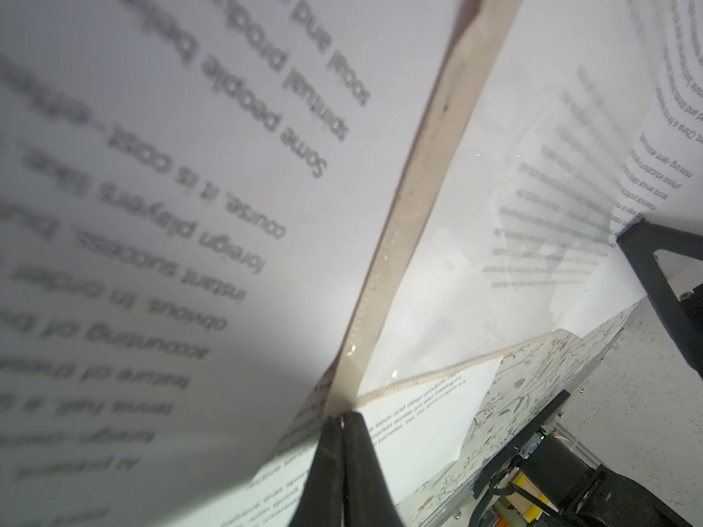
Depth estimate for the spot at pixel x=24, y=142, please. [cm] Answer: 3.0
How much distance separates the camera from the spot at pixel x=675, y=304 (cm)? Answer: 16.4
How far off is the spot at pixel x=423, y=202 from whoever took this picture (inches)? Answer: 2.7
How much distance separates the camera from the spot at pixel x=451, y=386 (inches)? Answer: 5.6
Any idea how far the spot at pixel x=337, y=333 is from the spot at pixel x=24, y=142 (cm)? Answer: 5.9
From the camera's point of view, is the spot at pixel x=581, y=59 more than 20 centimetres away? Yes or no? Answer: No.
